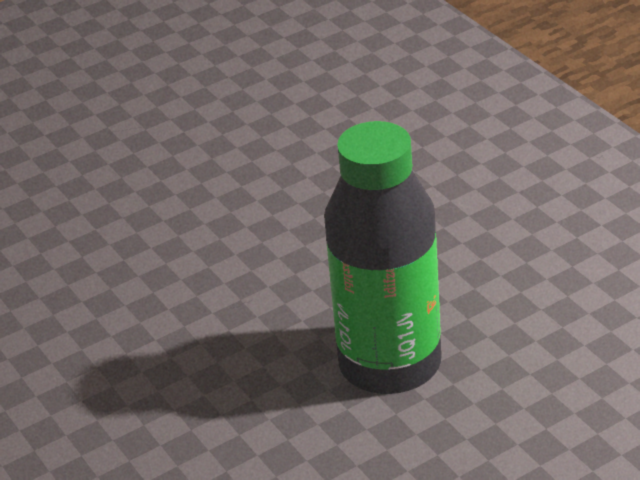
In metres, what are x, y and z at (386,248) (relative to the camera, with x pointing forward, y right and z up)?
(0.705, 0.027, -0.003)

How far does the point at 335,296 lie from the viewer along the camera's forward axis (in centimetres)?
73.9

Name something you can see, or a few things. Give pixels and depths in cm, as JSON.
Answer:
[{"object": "bottle", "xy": [383, 263], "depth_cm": 71.0}]

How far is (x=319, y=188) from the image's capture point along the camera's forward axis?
877 millimetres

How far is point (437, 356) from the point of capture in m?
0.761

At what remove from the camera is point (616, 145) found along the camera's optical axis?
88.6cm

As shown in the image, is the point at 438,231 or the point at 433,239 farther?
the point at 438,231

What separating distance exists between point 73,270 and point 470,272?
19.4 cm

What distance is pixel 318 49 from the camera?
979 millimetres

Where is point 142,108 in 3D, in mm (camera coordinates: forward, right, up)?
(947, -98, 73)

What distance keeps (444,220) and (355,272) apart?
142 mm

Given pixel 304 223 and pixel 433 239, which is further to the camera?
pixel 304 223

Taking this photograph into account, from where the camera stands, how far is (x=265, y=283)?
0.822m

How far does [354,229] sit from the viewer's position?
2.314 ft

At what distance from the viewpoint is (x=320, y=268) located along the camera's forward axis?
2.715 feet

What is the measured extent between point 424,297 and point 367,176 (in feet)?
0.223

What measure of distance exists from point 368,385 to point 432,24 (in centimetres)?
30.4

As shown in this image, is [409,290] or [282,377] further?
[282,377]
